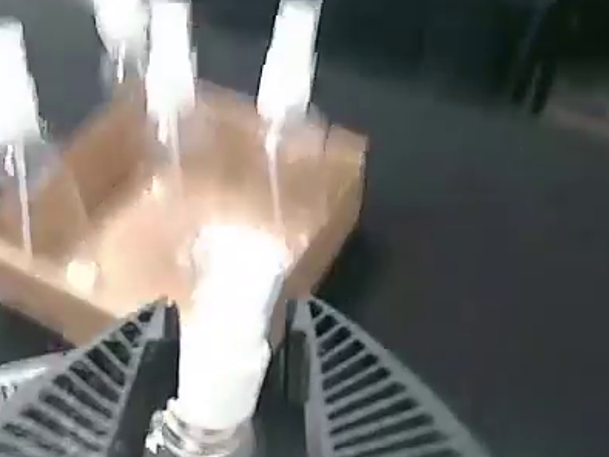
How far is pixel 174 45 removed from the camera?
0.990 ft

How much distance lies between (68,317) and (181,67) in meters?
0.131

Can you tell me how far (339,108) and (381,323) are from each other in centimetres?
16.7

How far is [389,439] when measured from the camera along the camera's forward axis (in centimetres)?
9.6

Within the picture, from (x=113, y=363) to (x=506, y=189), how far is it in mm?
341

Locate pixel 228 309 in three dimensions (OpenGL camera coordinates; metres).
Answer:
(-0.016, -0.017, -0.150)

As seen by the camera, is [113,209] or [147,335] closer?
[147,335]

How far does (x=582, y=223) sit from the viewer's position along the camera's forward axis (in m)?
0.399

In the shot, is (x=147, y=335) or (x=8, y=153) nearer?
(x=147, y=335)

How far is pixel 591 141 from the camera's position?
1.439 ft

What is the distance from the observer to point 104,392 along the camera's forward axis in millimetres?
105

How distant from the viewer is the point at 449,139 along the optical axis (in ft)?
1.454

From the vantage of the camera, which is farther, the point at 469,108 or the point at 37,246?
the point at 469,108

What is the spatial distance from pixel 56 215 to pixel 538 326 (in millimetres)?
246

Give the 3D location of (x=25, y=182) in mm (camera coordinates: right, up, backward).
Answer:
(-133, 21, -321)

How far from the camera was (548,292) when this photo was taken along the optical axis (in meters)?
0.370

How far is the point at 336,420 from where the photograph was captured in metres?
0.100

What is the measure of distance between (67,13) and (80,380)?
517 mm

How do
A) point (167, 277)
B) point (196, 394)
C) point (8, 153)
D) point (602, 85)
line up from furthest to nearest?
point (602, 85)
point (167, 277)
point (8, 153)
point (196, 394)

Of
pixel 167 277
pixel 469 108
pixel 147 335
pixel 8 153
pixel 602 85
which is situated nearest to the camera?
pixel 147 335

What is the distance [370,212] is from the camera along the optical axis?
40.6 centimetres

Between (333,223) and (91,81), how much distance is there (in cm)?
24.0

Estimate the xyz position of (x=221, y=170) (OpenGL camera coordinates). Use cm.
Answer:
(-4.9, 3.4, -40.7)
